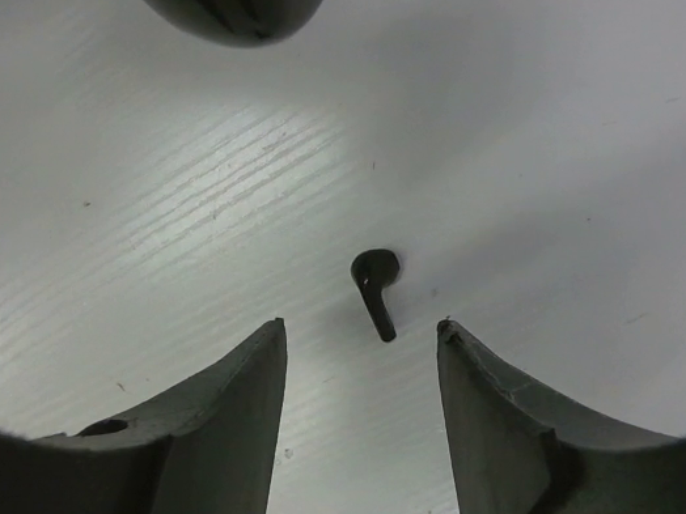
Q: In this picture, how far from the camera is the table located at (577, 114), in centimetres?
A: 16.4
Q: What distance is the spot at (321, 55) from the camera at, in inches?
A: 6.8
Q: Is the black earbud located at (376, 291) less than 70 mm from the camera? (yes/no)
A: no
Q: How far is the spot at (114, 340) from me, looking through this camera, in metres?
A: 0.192
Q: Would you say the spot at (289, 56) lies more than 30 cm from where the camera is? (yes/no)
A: no
